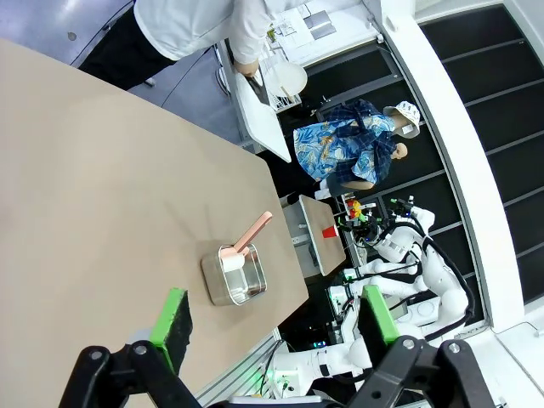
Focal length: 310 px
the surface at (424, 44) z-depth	374.9cm.
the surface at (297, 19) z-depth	407.6cm.
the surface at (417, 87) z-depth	383.3cm.
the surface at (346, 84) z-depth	447.2cm.
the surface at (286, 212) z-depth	221.7cm.
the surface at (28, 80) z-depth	33.0cm.
